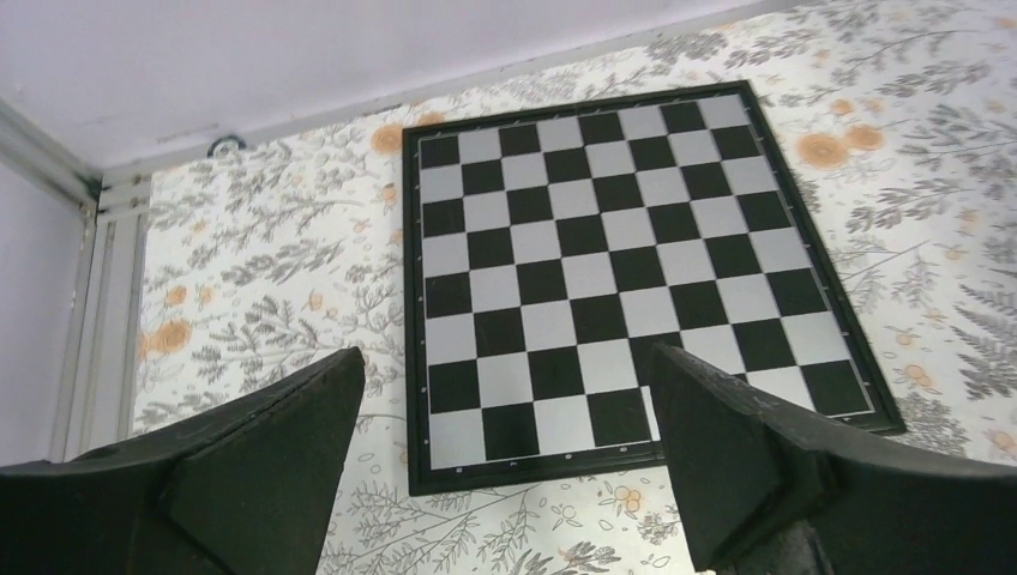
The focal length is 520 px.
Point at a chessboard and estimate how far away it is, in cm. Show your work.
Location: (612, 236)
Edges: (407, 313), (825, 254)
Apparent size = sqrt((825 - 407)**2 + (313 - 254)**2) = 422 px
Actual size ~ 31.2 cm
Depth = focal length * actual size / apparent size = 520 * 31.2 / 422 = 38.4 cm
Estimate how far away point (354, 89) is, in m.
0.519
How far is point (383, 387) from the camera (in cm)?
38.2
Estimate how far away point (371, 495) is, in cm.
34.8
